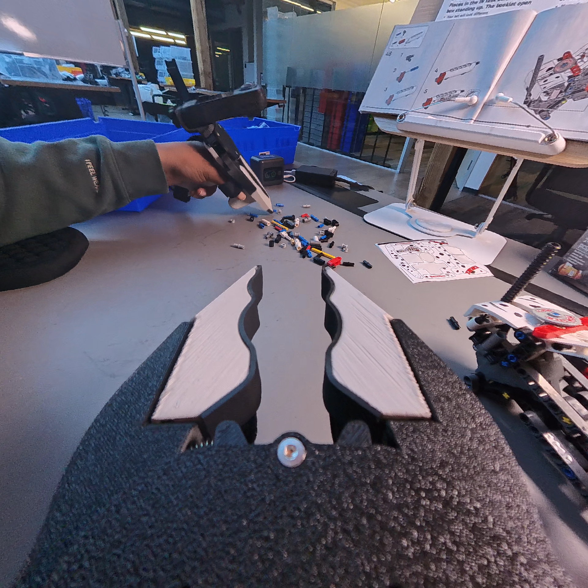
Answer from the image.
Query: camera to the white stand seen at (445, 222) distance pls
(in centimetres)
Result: 47.1 centimetres
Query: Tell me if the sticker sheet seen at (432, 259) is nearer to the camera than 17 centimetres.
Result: No
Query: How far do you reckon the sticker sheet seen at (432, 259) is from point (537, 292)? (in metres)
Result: 0.134 metres
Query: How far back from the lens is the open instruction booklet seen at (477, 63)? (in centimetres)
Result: 33.3 centimetres
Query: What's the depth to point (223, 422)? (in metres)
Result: 0.065 metres
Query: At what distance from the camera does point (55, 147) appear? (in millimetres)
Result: 285 millimetres
